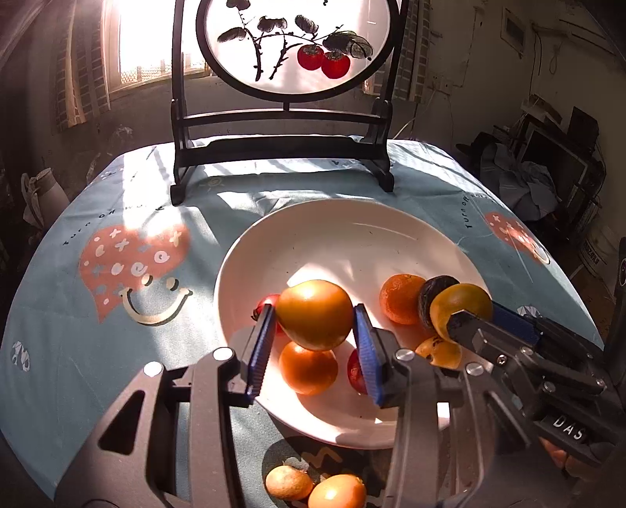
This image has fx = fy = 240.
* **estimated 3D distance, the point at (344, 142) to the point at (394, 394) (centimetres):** 40.3
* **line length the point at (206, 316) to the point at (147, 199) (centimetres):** 24.0
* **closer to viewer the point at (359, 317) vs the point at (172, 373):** point at (172, 373)
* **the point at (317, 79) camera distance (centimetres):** 29.9
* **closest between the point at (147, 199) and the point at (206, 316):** point at (206, 316)
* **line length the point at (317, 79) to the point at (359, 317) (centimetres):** 34.4
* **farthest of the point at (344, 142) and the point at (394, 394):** point at (344, 142)
